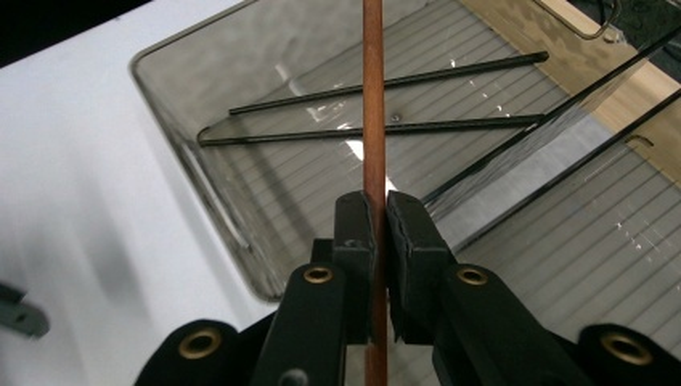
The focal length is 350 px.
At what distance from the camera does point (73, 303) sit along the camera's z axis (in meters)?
0.215

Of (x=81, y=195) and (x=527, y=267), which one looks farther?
(x=81, y=195)

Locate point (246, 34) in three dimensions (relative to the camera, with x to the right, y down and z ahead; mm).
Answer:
(-58, -98, 215)

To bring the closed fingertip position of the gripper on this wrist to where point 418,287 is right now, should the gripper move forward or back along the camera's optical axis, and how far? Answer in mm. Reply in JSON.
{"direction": "back", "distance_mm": 40}

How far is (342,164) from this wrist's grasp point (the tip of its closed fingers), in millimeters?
129

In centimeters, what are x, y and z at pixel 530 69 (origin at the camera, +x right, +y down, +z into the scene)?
(14.2, -9.2, 25.9)

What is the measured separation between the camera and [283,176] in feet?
0.781

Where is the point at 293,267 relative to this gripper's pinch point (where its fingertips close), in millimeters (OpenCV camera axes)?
(-38, 39, 102)

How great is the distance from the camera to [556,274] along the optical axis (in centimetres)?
20.3

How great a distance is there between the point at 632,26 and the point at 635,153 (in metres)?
0.080

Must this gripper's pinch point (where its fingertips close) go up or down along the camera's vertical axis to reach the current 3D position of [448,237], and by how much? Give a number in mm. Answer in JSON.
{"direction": "down", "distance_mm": 21}

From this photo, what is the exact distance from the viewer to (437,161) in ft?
0.771

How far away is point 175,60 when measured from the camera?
0.658 ft

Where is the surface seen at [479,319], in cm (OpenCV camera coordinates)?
(2.2, 2.0, 5.6)

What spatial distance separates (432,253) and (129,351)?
8.26 inches

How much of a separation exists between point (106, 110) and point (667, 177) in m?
0.399

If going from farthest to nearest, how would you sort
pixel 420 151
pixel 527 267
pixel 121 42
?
pixel 121 42, pixel 420 151, pixel 527 267

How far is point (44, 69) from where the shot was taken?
289 millimetres

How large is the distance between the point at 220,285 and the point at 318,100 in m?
0.145

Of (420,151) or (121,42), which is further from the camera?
(121,42)

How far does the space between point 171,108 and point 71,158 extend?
102mm

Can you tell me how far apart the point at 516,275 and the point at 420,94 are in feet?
0.457

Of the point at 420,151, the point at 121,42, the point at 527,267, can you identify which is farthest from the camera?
the point at 121,42

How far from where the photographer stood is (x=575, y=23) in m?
0.232

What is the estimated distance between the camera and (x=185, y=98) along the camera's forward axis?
225 millimetres

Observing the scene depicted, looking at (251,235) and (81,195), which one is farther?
(81,195)

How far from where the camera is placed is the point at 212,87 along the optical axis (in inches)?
9.12
